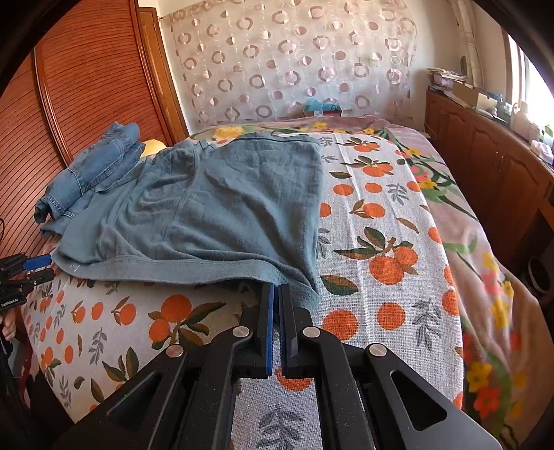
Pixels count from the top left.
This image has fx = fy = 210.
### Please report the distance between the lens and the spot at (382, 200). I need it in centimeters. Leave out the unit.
19.8

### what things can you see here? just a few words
bed, printed sheet, clothes, curtain, wooden cabinet, gripper

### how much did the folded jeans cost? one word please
unknown

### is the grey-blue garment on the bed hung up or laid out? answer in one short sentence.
it's laid out on the bed.

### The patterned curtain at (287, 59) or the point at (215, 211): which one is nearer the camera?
point at (215, 211)

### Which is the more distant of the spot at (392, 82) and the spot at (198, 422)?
spot at (392, 82)

